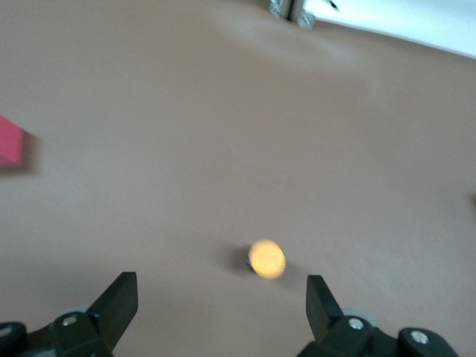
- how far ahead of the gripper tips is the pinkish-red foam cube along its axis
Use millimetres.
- 256mm
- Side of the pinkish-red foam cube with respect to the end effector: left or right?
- Left
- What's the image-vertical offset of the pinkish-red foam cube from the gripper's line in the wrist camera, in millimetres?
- 109mm up
